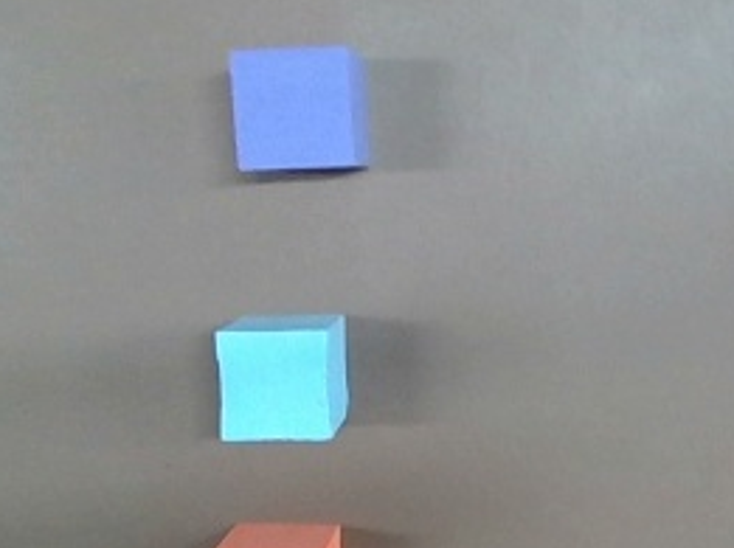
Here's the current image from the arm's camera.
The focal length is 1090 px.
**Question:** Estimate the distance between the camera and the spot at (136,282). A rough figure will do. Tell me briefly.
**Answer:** The depth is 66 centimetres.

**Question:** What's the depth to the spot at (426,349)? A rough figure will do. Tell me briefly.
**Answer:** I'd say 63 centimetres.

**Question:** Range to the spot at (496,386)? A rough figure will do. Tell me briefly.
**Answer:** Its depth is about 63 centimetres.

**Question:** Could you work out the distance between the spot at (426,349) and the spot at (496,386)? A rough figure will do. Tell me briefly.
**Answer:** That's roughly 5 centimetres.

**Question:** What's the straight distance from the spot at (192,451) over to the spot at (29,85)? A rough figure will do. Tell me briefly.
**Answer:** 23 centimetres or so.

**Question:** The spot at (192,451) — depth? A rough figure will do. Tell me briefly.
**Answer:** That's 66 centimetres.

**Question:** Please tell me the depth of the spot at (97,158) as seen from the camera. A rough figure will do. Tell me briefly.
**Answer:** About 65 centimetres.

